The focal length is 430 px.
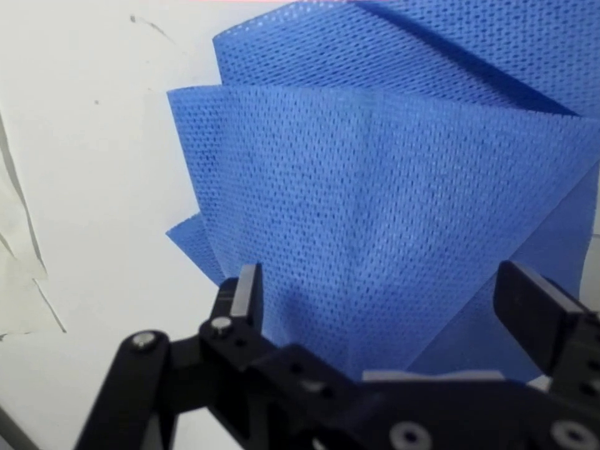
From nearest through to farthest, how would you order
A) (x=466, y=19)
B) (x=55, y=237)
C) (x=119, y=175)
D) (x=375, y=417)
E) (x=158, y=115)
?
(x=375, y=417) → (x=466, y=19) → (x=158, y=115) → (x=119, y=175) → (x=55, y=237)

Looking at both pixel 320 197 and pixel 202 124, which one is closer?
pixel 320 197

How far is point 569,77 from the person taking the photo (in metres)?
0.20

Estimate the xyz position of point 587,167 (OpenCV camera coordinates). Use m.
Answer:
(0.139, -0.028, 0.209)

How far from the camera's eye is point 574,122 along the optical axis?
20.0 centimetres

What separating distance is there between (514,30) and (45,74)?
247 millimetres

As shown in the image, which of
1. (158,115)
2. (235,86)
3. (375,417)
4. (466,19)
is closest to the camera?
(375,417)

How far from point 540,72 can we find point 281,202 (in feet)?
0.44

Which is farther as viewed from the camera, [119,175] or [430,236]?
[119,175]

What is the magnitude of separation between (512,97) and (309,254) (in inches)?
5.02

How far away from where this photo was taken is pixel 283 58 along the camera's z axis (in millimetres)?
213

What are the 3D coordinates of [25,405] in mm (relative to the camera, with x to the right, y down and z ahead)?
(-287, 190, 444)

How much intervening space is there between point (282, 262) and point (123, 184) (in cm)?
13.5

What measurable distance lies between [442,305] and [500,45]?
124 mm

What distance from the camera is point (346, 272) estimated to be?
199mm

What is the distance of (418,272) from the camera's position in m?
0.20

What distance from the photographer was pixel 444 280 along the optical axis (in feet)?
0.68

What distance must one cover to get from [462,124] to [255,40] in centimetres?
10.7

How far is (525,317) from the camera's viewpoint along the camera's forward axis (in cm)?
14.4

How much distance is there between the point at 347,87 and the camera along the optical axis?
0.711 feet

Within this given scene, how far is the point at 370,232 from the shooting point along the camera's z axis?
0.645 feet

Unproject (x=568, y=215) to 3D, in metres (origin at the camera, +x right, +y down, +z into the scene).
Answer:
(0.144, -0.005, 0.233)

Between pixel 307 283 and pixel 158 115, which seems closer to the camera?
pixel 307 283
